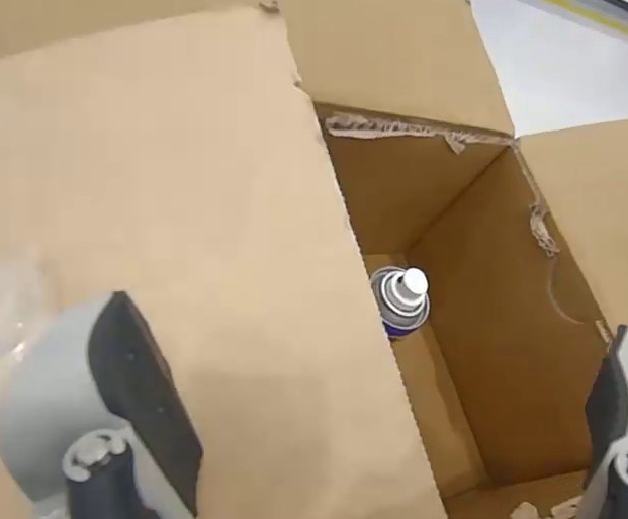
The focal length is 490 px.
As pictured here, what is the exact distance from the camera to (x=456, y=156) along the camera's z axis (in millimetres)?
322

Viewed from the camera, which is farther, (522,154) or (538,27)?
(538,27)

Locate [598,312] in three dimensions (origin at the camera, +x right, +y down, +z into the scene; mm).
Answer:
(171, 31, 271)

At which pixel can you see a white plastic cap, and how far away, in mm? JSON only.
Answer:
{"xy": [410, 279], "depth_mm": 277}

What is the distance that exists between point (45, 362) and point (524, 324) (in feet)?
0.990

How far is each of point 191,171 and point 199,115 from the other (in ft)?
0.073

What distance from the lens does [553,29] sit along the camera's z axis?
247.1 cm

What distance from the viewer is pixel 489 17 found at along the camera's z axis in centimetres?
225.3

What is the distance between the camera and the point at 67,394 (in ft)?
0.274

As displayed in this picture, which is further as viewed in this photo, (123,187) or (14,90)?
(14,90)

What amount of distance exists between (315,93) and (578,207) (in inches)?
7.19

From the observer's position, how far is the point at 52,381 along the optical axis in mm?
85

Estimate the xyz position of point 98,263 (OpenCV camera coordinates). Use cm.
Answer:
(-6.8, 0.2, 16.2)

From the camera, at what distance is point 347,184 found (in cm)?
32.8

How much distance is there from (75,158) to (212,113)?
1.91 inches

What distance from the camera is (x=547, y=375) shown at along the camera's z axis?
304 mm

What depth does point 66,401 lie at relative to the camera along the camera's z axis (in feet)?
0.272

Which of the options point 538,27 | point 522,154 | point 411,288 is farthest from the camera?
point 538,27
